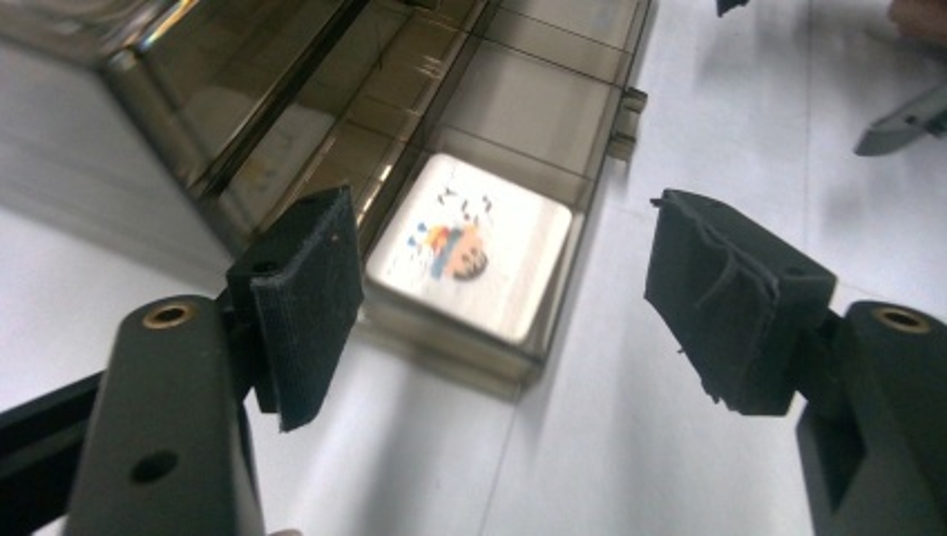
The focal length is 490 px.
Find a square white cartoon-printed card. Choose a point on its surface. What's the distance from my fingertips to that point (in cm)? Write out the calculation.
Where the fingertips would meet: at (495, 247), depth ≈ 10.8 cm
Square white cartoon-printed card: at (465, 255), depth ≈ 17.0 cm
Ahead = object depth − fingertip depth = 17.0 − 10.8 = 6.2 cm
Right of the fingertips ≈ -0.8 cm
Down from the fingertips ≈ 0.0 cm
Straight-line distance = √(ahead² + right² + down²) = √(6.2² + (-0.8)² + 0.0²) = 6.3 cm
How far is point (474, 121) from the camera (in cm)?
20.3
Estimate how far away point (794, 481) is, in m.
0.151
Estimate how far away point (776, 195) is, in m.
0.203
